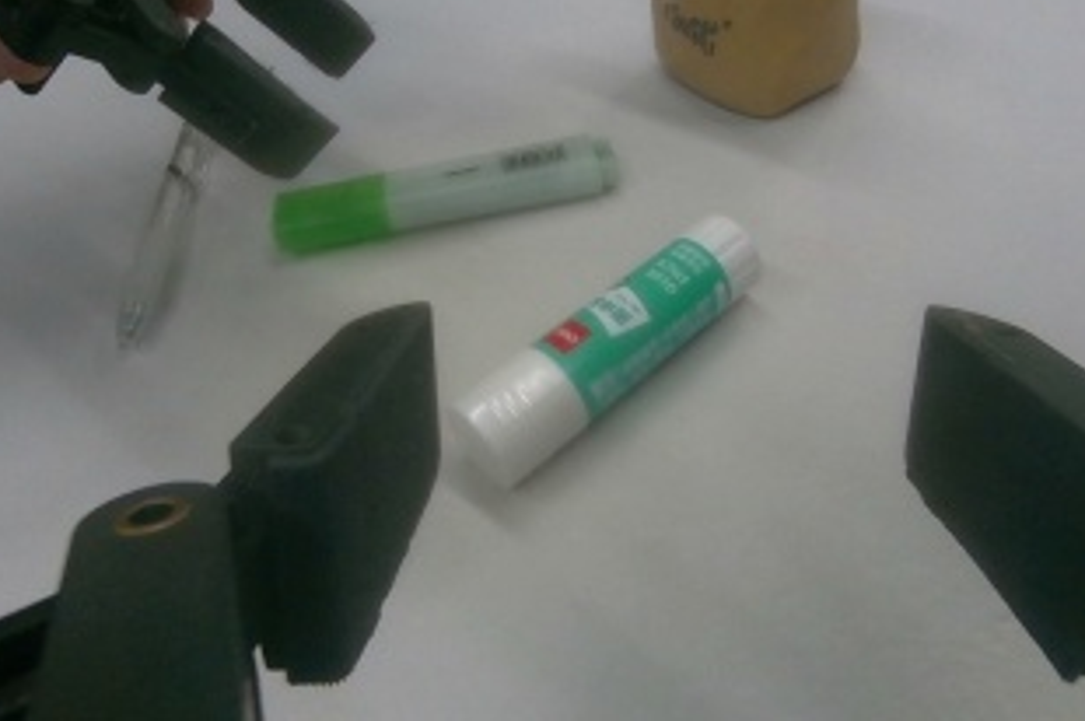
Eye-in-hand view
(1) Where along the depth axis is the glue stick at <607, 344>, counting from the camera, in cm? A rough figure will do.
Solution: 19 centimeters
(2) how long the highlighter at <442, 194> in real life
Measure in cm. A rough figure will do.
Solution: 12 centimeters
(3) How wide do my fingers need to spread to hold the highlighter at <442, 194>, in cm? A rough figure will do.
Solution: 2 centimeters
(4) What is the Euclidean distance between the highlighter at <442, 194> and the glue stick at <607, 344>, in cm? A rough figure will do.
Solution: 11 centimeters
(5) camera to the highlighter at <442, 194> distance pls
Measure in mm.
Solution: 268 millimeters
